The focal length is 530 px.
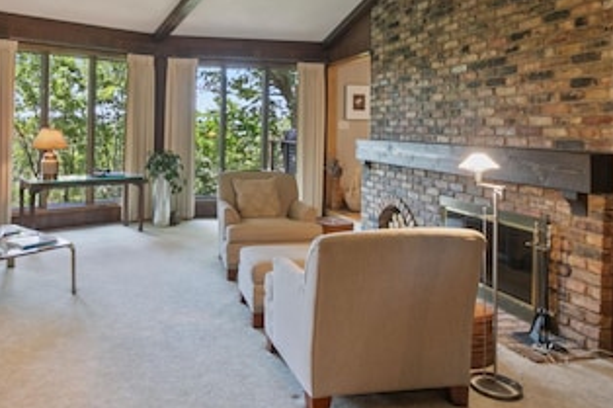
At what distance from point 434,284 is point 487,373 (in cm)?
85

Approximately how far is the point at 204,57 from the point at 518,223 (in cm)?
462

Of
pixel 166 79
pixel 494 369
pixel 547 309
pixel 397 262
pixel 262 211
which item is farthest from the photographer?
pixel 166 79

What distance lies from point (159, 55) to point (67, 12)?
4.50ft

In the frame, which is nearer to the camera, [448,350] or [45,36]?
[448,350]

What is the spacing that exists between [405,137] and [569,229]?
2.10 m

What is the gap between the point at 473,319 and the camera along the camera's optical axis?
9.22 feet

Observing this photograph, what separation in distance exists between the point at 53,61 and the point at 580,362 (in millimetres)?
5868

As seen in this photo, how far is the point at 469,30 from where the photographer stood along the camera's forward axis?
449 cm

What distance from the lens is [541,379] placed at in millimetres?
3108

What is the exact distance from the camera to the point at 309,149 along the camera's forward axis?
756 cm

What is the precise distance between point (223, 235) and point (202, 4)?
10.2 ft

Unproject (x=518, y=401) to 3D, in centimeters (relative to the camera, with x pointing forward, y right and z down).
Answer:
(284, 97, 92)

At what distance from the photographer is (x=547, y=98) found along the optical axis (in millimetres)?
3766

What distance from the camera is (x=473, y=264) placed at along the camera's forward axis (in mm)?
2574

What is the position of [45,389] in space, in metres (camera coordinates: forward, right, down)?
(2.46, -1.27, 0.90)

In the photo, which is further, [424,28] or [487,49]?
[424,28]

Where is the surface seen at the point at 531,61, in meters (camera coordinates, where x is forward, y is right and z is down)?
(3.88, 1.49, -0.99)

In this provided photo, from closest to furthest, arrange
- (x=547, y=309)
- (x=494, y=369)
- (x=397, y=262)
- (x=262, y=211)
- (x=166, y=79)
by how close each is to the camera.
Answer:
(x=397, y=262) → (x=494, y=369) → (x=547, y=309) → (x=262, y=211) → (x=166, y=79)

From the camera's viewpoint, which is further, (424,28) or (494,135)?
(424,28)

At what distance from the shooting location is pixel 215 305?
12.5ft

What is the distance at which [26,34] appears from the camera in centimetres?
542

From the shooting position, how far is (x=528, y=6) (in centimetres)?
389
